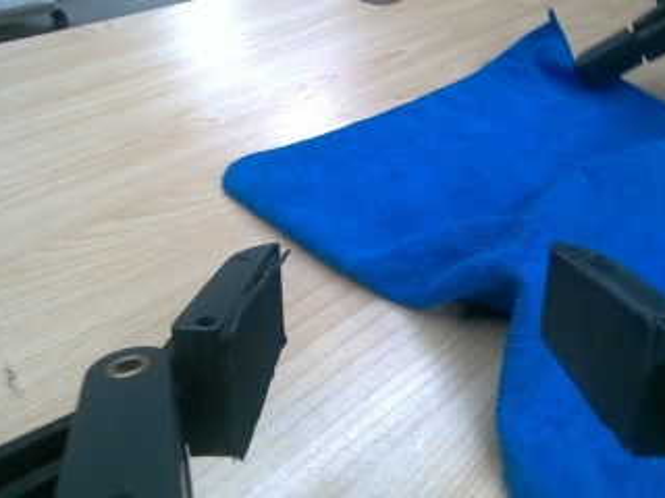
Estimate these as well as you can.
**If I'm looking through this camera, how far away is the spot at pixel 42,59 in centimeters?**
35.1 cm.

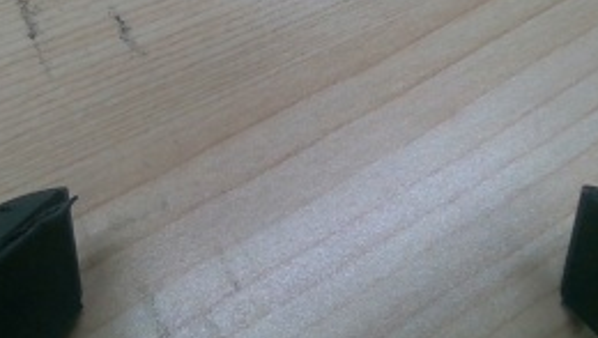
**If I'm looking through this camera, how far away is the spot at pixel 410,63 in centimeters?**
12.4 cm.

